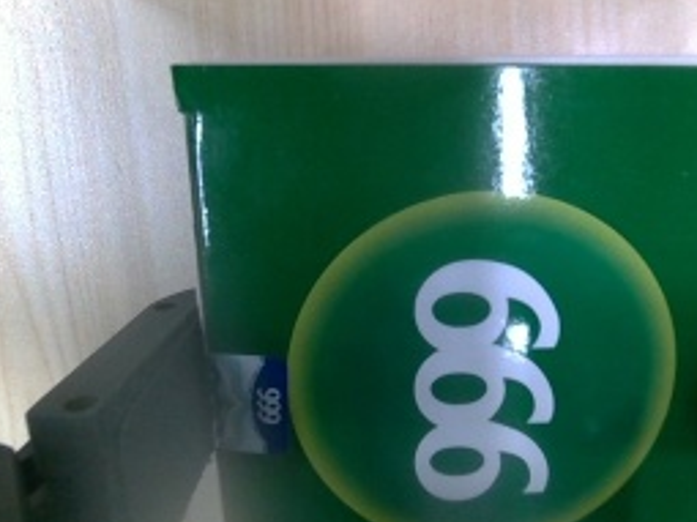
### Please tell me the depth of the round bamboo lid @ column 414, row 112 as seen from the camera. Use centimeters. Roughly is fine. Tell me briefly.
I'd need a view that shows the round bamboo lid, and this one doesn't.

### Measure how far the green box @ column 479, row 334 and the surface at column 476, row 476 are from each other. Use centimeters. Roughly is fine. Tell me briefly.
Somewhere around 2 centimetres.

